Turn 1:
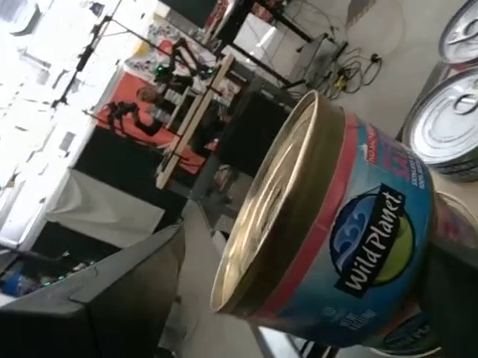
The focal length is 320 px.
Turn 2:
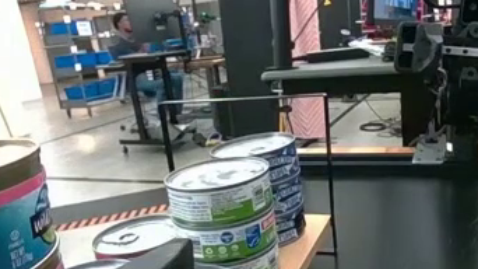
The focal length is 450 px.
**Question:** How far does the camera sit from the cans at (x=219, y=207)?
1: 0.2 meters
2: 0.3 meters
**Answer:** 2

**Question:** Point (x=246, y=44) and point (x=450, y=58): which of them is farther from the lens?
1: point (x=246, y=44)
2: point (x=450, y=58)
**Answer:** 1

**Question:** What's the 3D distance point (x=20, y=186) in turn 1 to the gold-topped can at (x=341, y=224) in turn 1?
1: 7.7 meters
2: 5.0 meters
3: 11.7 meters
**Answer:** 2

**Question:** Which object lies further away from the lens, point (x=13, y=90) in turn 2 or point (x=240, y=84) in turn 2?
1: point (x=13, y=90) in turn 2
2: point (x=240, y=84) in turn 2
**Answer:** 1

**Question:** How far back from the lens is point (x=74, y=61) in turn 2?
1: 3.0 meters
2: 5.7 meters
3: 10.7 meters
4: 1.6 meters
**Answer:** 2

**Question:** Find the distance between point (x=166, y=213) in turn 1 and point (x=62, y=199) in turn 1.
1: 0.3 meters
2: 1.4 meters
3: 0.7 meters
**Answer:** 2

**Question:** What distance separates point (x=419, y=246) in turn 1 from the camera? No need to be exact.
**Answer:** 0.1 meters

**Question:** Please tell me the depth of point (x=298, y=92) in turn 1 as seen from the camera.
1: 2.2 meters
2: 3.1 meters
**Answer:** 2

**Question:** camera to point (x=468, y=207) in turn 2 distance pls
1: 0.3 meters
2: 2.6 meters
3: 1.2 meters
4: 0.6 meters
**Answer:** 4

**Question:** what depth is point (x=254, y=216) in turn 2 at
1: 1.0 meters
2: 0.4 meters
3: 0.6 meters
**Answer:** 2

